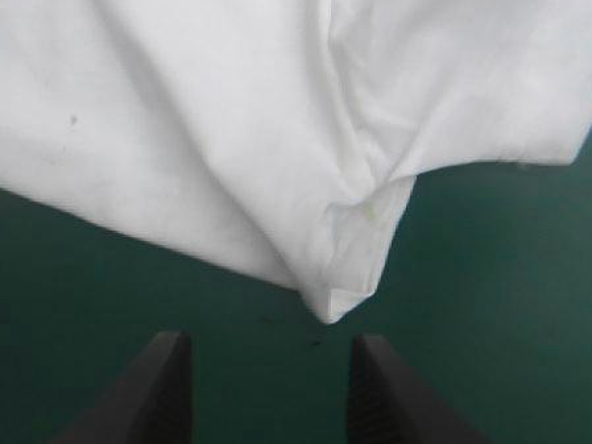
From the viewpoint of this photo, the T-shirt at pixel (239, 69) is 8 inches away.
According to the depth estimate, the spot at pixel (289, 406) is 9 inches from the camera.
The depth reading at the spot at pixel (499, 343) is 8 inches.
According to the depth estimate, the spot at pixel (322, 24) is 7 inches from the camera.
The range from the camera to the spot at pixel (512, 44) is 8 inches.
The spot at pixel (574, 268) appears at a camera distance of 8 inches.
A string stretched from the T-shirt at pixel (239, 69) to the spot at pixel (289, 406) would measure 5 inches.
